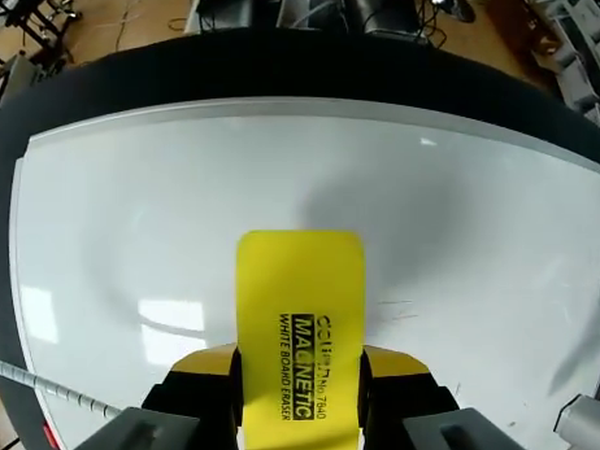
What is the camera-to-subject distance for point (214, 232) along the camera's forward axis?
18.2 centimetres

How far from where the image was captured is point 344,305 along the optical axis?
103 millimetres

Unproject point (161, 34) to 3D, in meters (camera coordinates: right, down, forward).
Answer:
(-0.646, -0.898, 0.930)

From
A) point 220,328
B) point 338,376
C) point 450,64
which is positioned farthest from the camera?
point 450,64

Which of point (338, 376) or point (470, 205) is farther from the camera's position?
point (470, 205)

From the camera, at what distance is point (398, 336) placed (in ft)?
0.603

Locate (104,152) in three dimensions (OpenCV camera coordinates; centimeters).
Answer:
(-16.3, -6.2, 18.1)

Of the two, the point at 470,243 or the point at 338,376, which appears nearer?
the point at 338,376

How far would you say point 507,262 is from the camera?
7.58 inches

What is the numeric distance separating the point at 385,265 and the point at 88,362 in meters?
0.268

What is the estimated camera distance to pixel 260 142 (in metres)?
0.187

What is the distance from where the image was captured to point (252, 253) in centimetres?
10.5

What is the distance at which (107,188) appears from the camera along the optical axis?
17.9 centimetres

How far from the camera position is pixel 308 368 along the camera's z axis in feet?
0.320

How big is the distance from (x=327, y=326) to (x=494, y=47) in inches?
74.48

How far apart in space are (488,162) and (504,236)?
0.220ft

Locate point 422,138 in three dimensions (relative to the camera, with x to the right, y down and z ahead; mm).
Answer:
(97, -69, 194)

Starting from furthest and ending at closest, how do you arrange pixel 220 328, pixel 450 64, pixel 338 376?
pixel 450 64 > pixel 220 328 > pixel 338 376

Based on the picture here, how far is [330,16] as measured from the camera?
72.1 centimetres

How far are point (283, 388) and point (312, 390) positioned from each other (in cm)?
1.2

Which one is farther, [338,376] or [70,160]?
[70,160]

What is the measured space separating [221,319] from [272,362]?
93 mm

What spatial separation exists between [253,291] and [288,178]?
0.102 m
